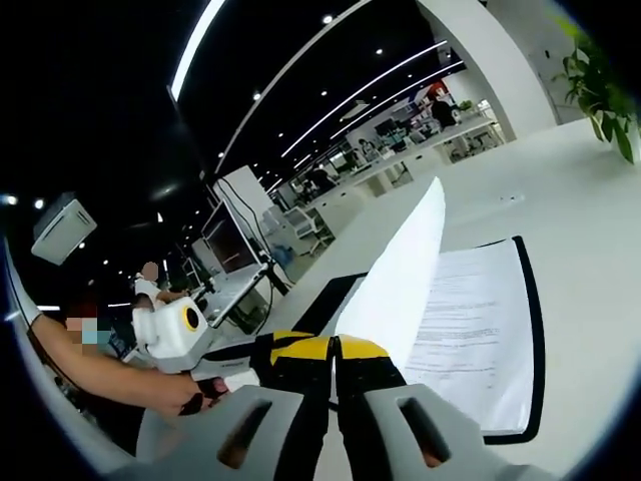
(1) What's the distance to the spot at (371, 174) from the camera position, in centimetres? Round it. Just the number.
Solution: 259
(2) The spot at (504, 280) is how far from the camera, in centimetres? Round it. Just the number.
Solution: 22
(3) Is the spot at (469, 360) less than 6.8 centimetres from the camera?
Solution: No
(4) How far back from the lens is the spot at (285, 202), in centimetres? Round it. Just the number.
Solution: 533
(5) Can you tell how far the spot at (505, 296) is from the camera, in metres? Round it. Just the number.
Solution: 0.20
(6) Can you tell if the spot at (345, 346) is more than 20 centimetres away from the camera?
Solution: No
